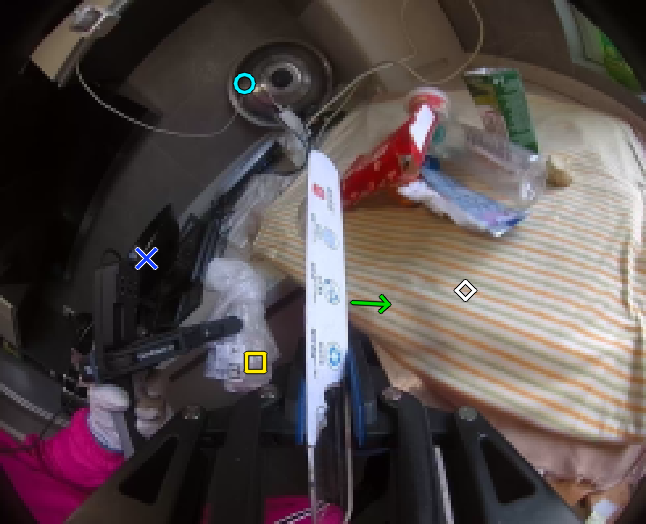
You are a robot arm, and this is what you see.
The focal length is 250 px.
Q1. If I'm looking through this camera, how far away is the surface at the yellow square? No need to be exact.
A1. 23 centimetres

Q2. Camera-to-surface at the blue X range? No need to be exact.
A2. 45 centimetres

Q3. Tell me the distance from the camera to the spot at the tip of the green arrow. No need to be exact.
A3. 21 centimetres

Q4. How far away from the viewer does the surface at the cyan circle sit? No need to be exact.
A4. 51 centimetres

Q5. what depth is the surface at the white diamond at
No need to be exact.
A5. 17 centimetres

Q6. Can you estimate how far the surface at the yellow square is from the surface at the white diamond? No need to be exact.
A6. 20 centimetres

